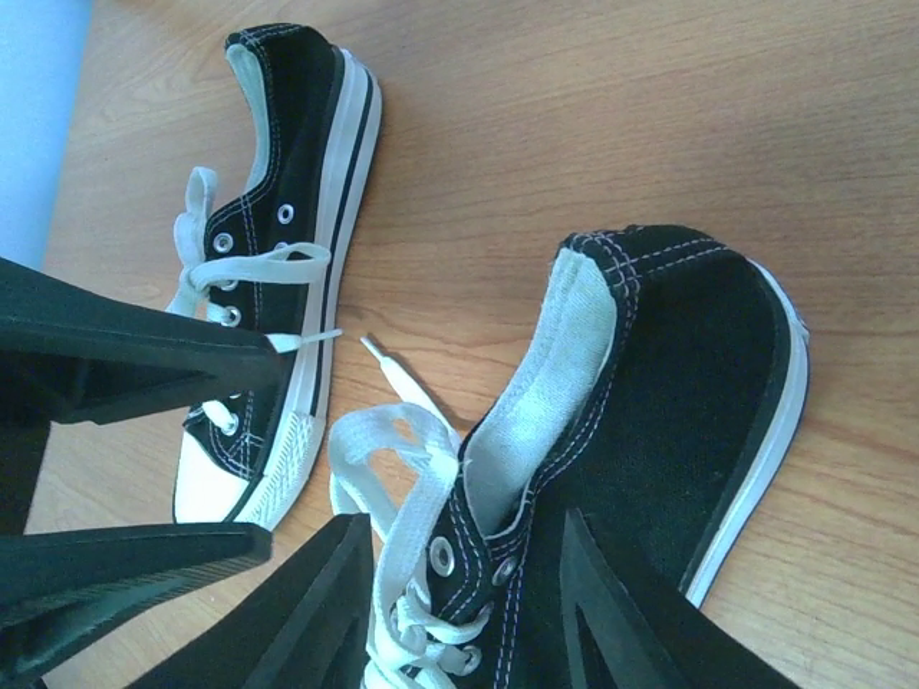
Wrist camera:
Q: Which side of the shoe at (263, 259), right or left from the camera's view, can a gripper come in from sideways with no risk of bumping the metal eyelet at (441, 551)?
A: left
Q: If the screen darkens row by row starting at the bottom, which of the white sole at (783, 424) or the metal eyelet goes dark first?
A: the metal eyelet
Q: A bar sliding in from the right side of the image would reach which one last, the shoe or the white sole?
A: the shoe
Q: Which side of the frame should the arm head for if it wants to touch the white sole: right or left?
A: right
Q: Which direction should the white sole be pushed, toward the camera or away from the camera, so it ends up the same distance from the lens as the shoe?
A: away from the camera
Q: With two side-by-side cameras at this spot, which would have the bigger pixel offset between views: the metal eyelet or the shoe?
A: the metal eyelet
